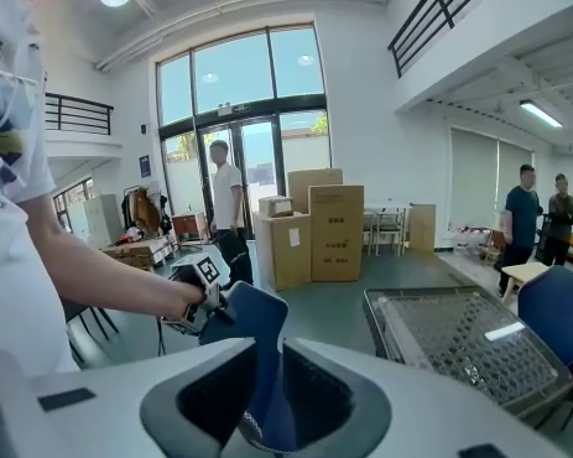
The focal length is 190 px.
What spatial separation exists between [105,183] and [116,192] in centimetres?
52.0

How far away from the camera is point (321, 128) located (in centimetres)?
365.6

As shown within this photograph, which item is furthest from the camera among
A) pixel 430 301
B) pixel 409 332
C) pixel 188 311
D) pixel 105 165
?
pixel 105 165

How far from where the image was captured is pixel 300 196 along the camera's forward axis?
2685mm

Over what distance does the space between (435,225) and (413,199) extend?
2.403 feet

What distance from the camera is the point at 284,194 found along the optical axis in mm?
3905

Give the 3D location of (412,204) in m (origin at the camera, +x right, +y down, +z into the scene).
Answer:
(2.528, -0.530, 3.444)

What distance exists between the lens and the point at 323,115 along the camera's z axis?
11.773ft

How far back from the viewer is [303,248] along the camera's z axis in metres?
2.088

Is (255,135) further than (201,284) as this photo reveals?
Yes

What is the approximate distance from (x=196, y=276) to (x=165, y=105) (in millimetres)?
5269

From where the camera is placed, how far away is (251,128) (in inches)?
145.92

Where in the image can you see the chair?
(261, 323)

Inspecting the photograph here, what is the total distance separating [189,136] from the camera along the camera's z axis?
3.820 m

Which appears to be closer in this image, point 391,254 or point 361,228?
point 361,228

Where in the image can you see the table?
(458, 334)

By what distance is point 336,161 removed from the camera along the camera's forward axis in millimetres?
3481

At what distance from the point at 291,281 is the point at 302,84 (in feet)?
12.641

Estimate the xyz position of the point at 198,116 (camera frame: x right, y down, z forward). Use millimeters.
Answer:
(-1883, -2547, 3642)
